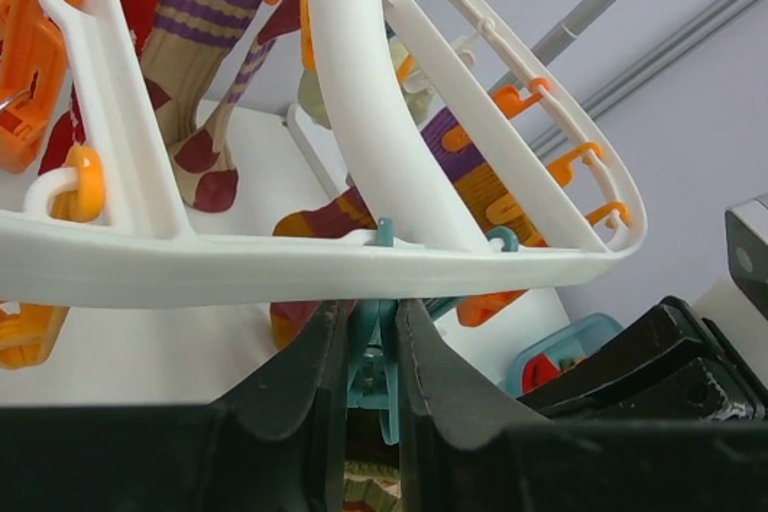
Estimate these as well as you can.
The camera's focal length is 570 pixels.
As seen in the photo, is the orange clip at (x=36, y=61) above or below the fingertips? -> In the photo, the orange clip at (x=36, y=61) is above the fingertips.
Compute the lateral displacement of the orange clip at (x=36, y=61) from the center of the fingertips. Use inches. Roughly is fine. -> Estimate: 4 in left.
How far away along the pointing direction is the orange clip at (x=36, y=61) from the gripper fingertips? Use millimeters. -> Roughly 51 mm.
